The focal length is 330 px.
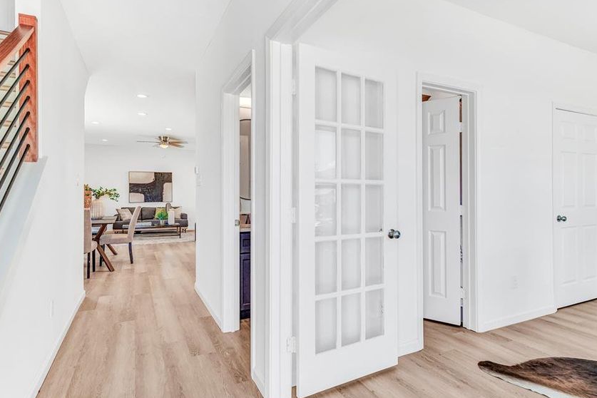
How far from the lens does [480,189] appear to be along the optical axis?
2.77 metres

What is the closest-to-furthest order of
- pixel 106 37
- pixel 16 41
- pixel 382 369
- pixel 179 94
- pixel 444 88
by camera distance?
pixel 16 41 → pixel 382 369 → pixel 444 88 → pixel 106 37 → pixel 179 94

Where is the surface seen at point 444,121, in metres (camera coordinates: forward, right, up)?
(2.98, 1.31, 0.70)

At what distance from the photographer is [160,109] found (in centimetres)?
603

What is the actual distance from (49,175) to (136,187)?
8.57 meters

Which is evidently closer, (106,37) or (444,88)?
(444,88)

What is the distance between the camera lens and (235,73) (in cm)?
248

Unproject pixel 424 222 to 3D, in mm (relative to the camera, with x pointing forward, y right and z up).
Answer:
(3101, 1175, -217)

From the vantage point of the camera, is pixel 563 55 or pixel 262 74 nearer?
pixel 262 74

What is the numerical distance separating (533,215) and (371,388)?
7.57 feet

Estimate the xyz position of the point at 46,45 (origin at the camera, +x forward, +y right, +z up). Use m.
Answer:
(2.33, -1.74, 1.06)

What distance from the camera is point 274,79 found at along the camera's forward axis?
184cm

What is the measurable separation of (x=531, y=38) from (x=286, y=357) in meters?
3.49

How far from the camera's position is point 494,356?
2367 millimetres

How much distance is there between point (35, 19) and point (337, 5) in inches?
74.7

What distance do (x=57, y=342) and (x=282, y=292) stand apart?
188 centimetres

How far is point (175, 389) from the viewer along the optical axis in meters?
2.02

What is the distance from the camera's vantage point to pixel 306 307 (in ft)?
6.19

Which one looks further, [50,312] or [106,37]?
[106,37]

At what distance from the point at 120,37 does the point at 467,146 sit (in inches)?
134

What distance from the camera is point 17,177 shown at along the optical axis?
72.7 inches

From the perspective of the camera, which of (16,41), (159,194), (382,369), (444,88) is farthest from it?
(159,194)

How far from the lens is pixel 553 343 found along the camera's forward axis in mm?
2578
